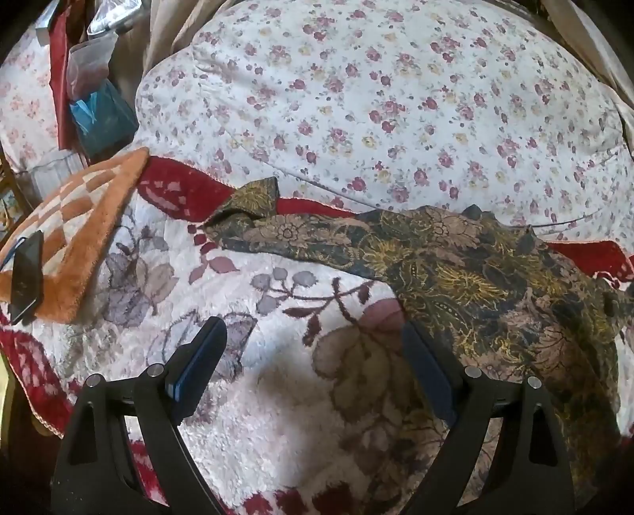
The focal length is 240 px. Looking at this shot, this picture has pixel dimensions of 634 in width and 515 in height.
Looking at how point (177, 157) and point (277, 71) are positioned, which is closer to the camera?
point (277, 71)

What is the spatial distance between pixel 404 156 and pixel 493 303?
0.278m

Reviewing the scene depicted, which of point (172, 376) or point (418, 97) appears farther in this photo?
point (418, 97)

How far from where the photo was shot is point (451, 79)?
30.9 centimetres

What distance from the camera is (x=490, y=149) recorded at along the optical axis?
1.088 ft

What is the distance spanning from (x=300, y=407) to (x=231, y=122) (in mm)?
497

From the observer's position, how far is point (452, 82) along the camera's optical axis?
1.022 feet

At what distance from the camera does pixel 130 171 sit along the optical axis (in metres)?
0.335

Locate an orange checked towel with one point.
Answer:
[71, 234]

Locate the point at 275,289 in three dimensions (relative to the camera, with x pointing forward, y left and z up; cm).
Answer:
(26.5, 4.2, -3.3)

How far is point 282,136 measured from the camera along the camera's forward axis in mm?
408

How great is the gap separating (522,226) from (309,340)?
18.09 inches

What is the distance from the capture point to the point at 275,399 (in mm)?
174

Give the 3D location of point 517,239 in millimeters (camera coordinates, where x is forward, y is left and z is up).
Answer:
(321, -363, 37)

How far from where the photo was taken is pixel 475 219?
1.148 feet

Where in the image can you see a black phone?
[26,277]

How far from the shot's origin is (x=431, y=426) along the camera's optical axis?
0.144 m

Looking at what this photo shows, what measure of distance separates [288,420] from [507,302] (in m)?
0.262

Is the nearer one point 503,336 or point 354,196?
point 503,336
